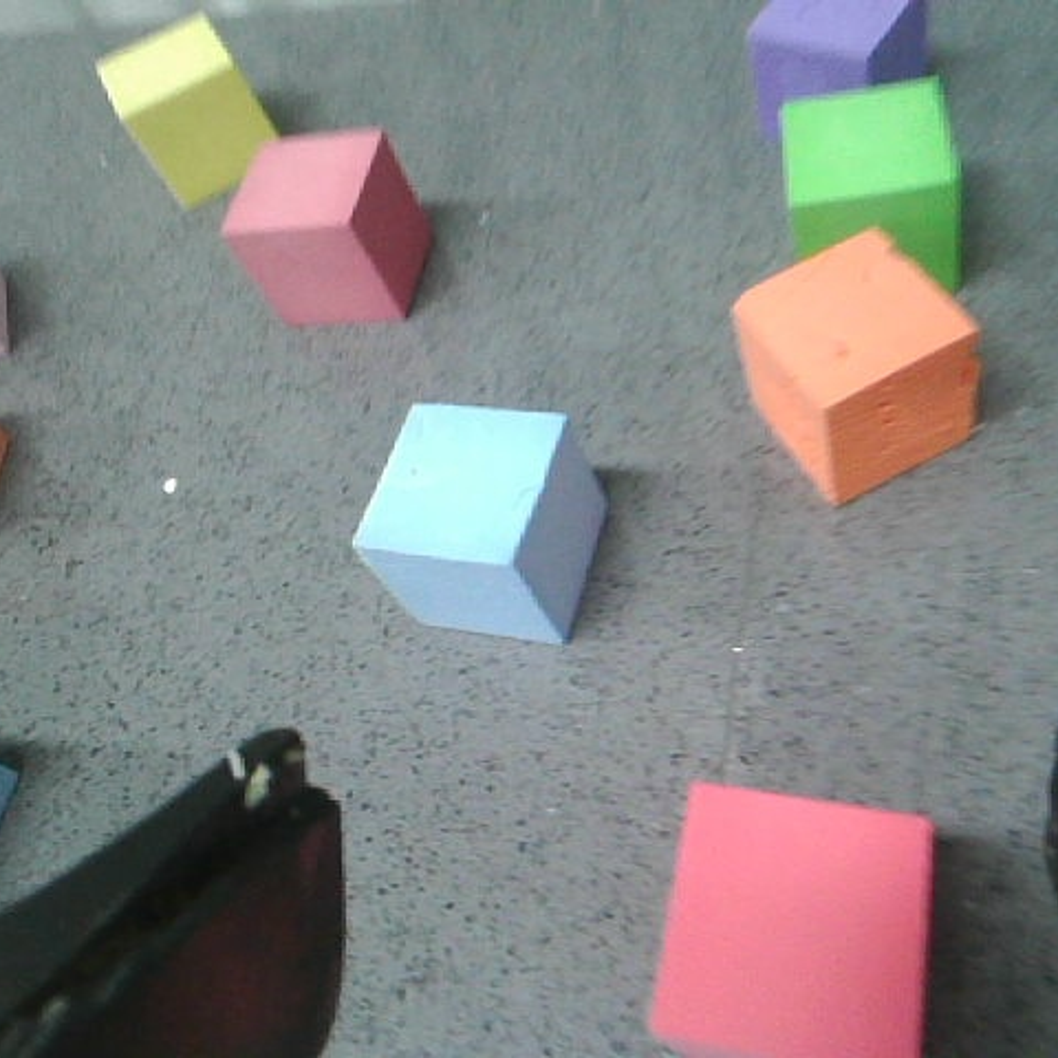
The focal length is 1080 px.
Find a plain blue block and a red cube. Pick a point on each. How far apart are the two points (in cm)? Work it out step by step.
Plain blue block: pixel (483, 523), depth: about 35.3 cm
Red cube: pixel (796, 922), depth: about 26.5 cm
Offset in the image plane: about 13.2 cm
Depth offset = 35.3 - 26.5 = 8.8 cm
Straight-line distance = sqrt(offset in the image plane^2 + depth offset^2) = sqrt(13.2^2 + 8.8^2) = 15.9 cm
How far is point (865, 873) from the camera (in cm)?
26.8
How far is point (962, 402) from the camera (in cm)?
38.0
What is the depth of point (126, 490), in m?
0.472
